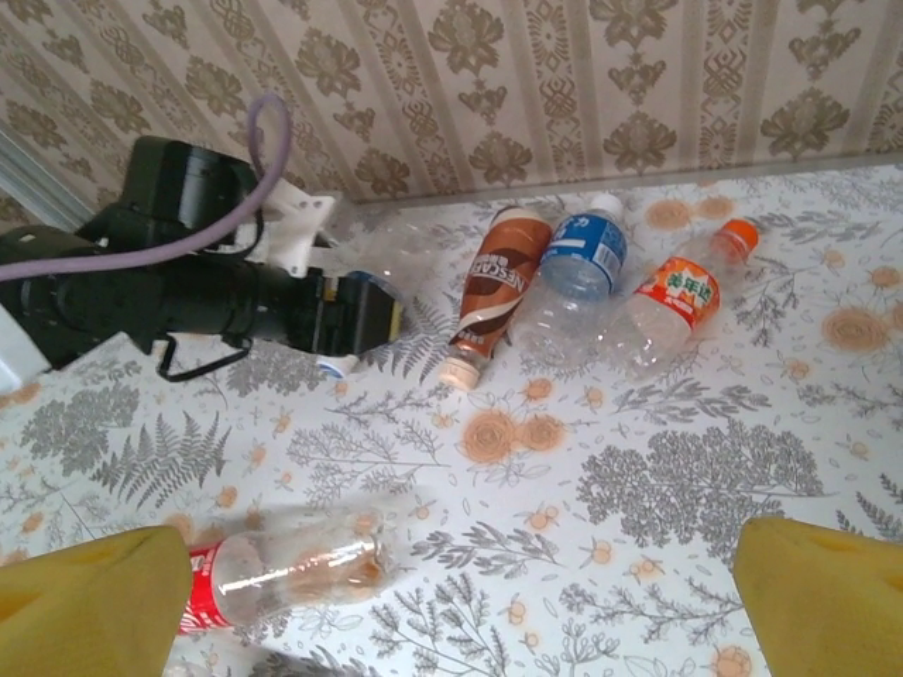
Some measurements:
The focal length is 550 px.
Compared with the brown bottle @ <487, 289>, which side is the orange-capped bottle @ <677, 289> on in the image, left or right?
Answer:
Right
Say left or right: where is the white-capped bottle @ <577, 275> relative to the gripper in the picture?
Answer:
Right
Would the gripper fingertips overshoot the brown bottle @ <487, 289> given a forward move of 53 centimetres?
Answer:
Yep
